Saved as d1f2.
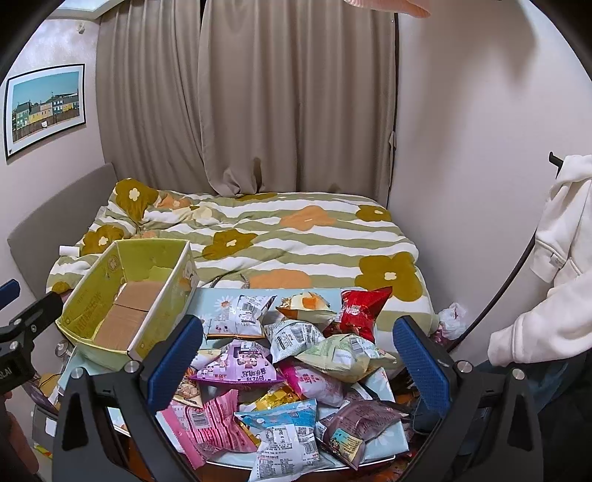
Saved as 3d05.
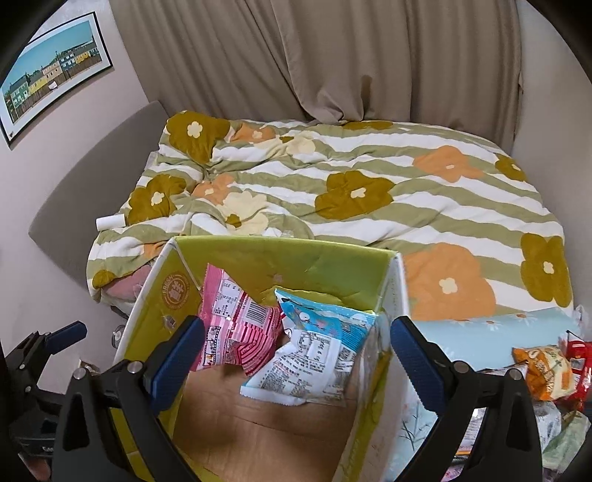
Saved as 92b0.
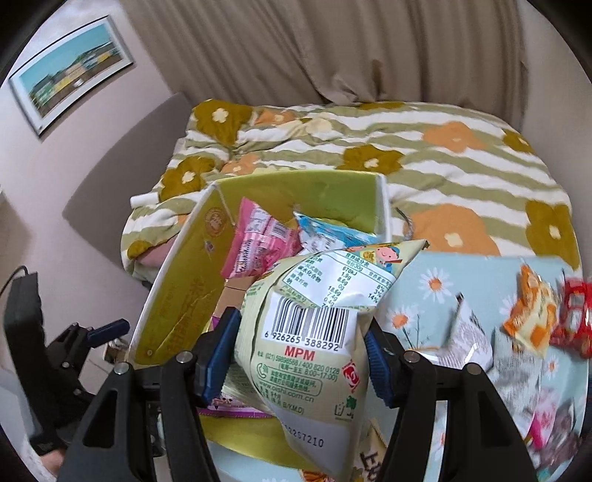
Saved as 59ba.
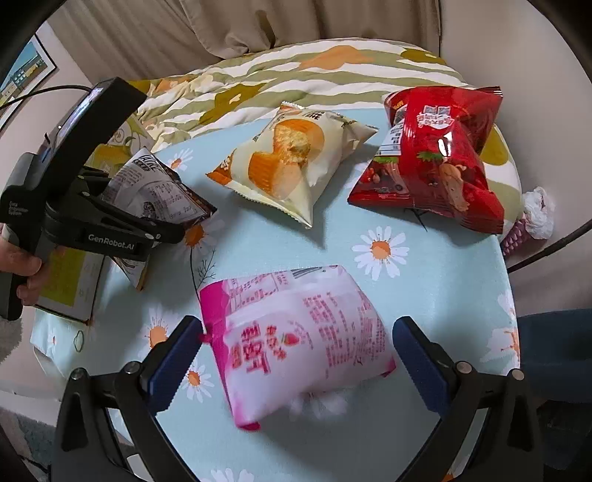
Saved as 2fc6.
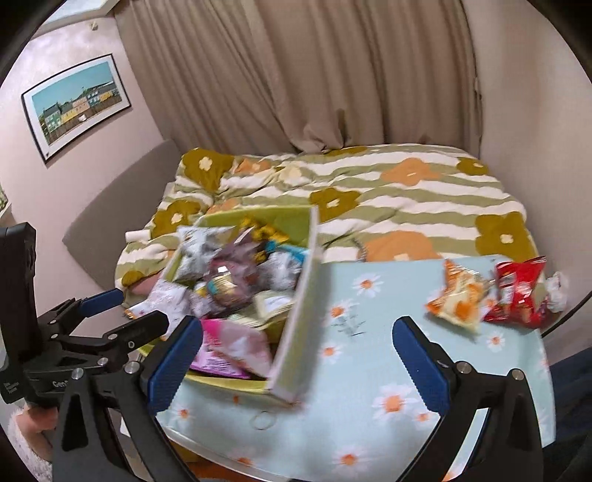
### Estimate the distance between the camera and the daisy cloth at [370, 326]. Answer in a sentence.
Along the camera's viewing axis, the daisy cloth at [370, 326] is 334 millimeters out.

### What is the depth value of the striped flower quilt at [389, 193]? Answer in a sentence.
Seen from the camera, the striped flower quilt at [389, 193] lies at a depth of 814 millimeters.

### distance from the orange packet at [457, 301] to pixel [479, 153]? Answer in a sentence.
The vector from the orange packet at [457, 301] to pixel [479, 153] has a length of 1373 millimeters.

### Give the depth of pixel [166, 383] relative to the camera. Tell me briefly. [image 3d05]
The z-distance from the camera to pixel [166, 383] is 65 millimeters.

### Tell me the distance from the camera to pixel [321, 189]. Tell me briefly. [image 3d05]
The camera sees pixel [321, 189] at a depth of 714 millimeters.

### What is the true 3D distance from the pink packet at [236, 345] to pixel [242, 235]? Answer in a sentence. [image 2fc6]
In the real scene, the pink packet at [236, 345] and pixel [242, 235] are separated by 146 millimeters, point to point.

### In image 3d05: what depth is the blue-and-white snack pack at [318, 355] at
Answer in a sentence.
From where the picture was taken, the blue-and-white snack pack at [318, 355] is about 184 millimeters away.

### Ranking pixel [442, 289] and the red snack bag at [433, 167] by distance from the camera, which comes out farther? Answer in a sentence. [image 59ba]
Seen from the camera, of pixel [442, 289] and the red snack bag at [433, 167] the further one is pixel [442, 289].

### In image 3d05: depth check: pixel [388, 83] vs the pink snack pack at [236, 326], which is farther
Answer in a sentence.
As for pixel [388, 83] and the pink snack pack at [236, 326], the farther away is pixel [388, 83].

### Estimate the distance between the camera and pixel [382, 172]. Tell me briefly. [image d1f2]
The distance from the camera to pixel [382, 172] is 1394 millimeters.

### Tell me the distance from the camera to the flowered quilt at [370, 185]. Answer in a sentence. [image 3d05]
The flowered quilt at [370, 185] appears at a camera distance of 664 millimeters.

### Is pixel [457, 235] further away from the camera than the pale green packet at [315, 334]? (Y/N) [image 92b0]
Y

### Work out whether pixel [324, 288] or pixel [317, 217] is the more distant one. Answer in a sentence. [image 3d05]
As for pixel [324, 288] and pixel [317, 217], the farther away is pixel [317, 217].

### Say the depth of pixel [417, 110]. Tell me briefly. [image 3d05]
The scene depth at pixel [417, 110] is 919 millimeters.

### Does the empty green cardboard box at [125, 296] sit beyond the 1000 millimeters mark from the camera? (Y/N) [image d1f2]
N

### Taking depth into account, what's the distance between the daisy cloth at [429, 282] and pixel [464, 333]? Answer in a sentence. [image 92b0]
The vector from the daisy cloth at [429, 282] to pixel [464, 333] has a length of 111 millimeters.

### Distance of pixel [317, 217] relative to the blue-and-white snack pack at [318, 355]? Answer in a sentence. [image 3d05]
Taking depth into account, the blue-and-white snack pack at [318, 355] and pixel [317, 217] are 505 millimeters apart.

